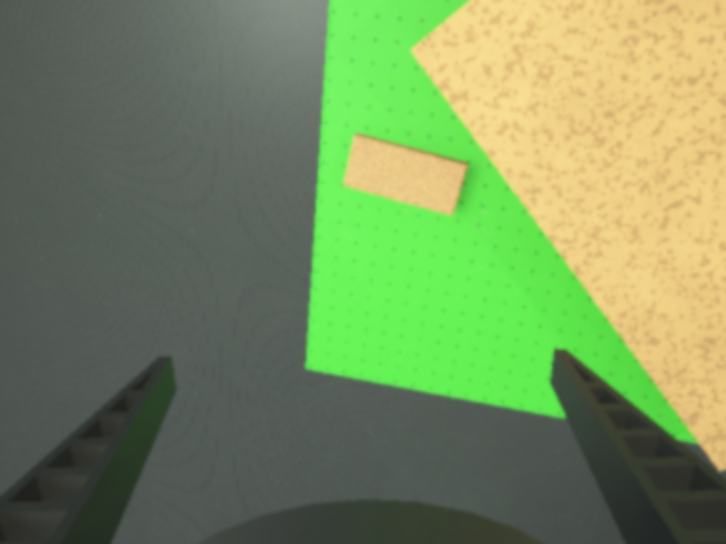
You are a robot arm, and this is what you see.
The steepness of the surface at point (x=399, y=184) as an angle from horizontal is 0°.
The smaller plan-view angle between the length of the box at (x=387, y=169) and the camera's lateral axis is 13°.
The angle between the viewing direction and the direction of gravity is 26°.
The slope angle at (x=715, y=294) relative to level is 0°.
